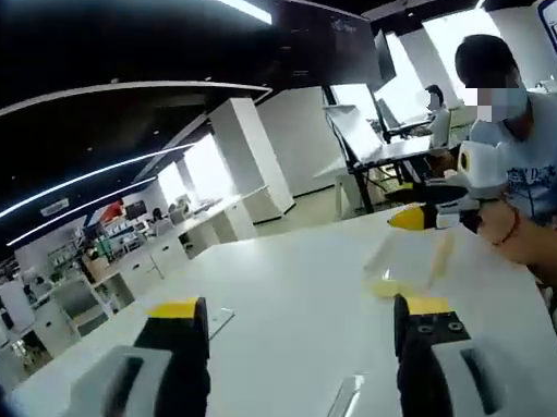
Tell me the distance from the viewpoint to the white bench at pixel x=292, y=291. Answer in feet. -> Its depth is about 1.6 ft.
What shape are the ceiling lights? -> Long, thin strips
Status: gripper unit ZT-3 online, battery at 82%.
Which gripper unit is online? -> The gripper unit online is ZT-3.
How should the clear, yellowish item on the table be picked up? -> Grip it gently by an edge, since it looks light and may be flimsy.
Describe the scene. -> A white tabletop fills the foreground of a tilted view of an open office, with dark gripper fingers along the bottom edge. A person in a light T-shirt and face mask is at the right, near another gripper-like device with a yellow tip. Behind are desks, bright windows and a dark ceiling with strip lights.
